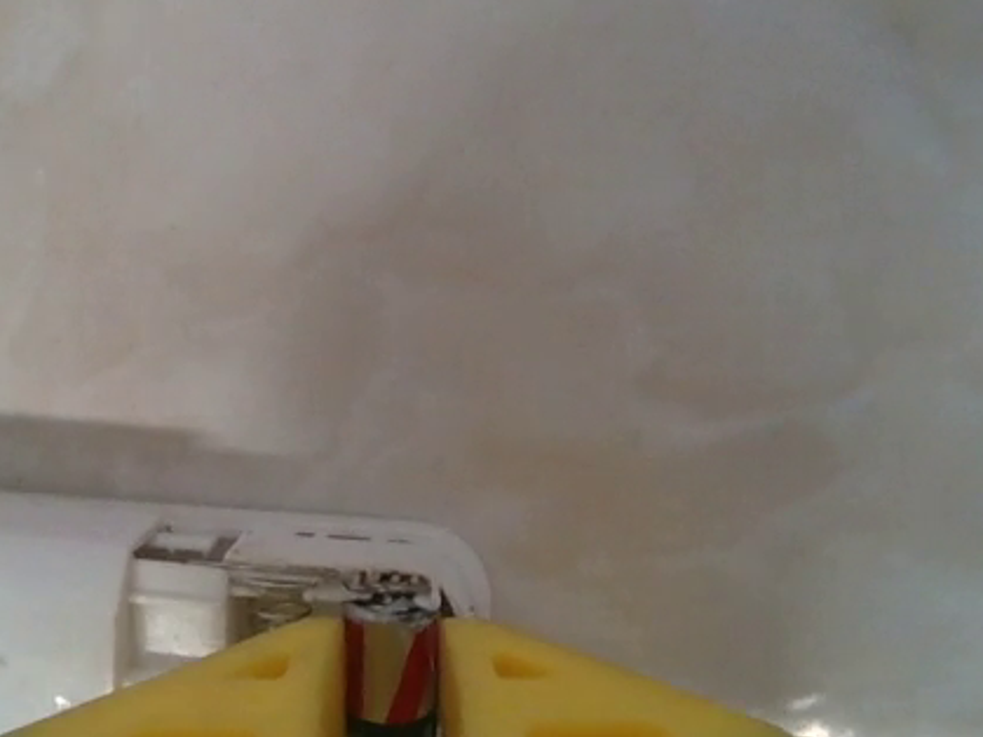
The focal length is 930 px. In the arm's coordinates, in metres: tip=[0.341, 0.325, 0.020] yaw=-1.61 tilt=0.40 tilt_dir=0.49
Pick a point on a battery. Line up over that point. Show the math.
Battery: pixel (392, 681)
Spot straight below the gripper: (396, 663)
Error right in the image: about 0.001 m
Error up in the image: about 0.000 m
Image right, in the arm's axes = (cos(yaw), sin(yaw)) = (cos(-1.61), sin(-1.61)) = (-0.039, -0.999)
Image up, in the arm's axes = (-sin(yaw), cos(yaw)) = (0.999, -0.039)
Move = error right * image right + error up * image up = 0.001 * (-0.039, -0.999) + 0.000 * (0.999, -0.039) = (0.000, -0.001) m
Target = tip + move = (0.341, 0.325) + (0.000, -0.001) = (0.341, 0.324) m
Length of the move = sqrt(0.000^2 + (-0.001)^2) = 0.001 m
Lined up before moving (within 0.02 m)? 0.001 < 0.02, so yes
